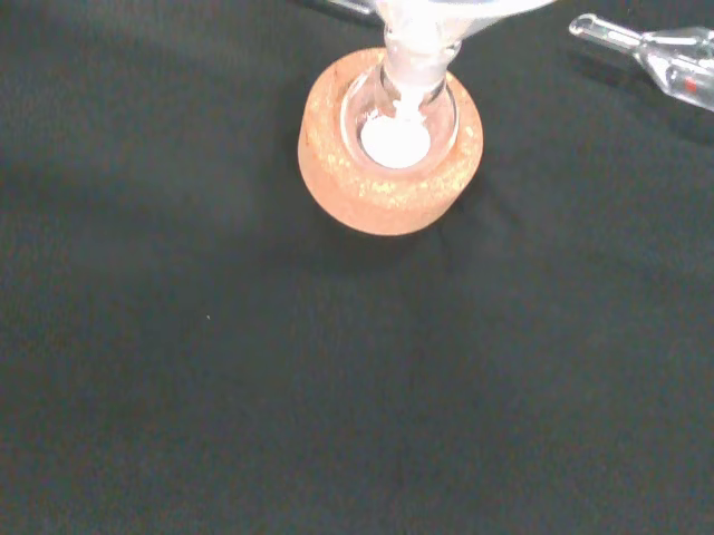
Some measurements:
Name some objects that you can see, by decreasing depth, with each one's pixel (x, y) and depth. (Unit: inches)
clear glass adapter: [679, 61]; 14.1 in
clear funnel: [399, 116]; 11.0 in
round-bottom glass flask: [401, 115]; 11.0 in

